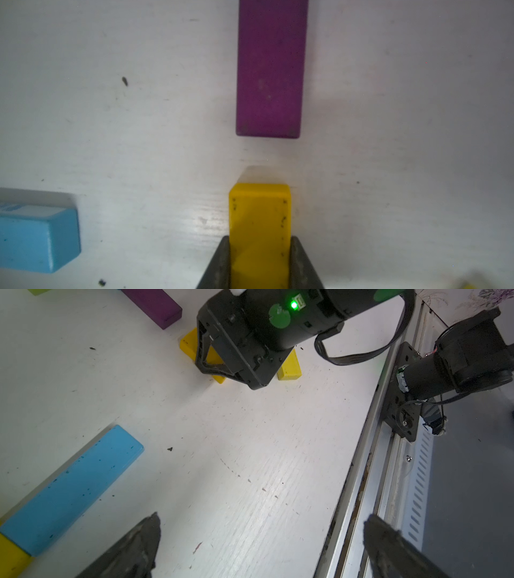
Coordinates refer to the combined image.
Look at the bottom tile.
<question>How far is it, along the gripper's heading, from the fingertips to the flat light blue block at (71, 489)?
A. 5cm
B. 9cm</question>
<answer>A. 5cm</answer>
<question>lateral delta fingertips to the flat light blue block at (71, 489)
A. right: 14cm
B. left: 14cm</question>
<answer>B. left: 14cm</answer>
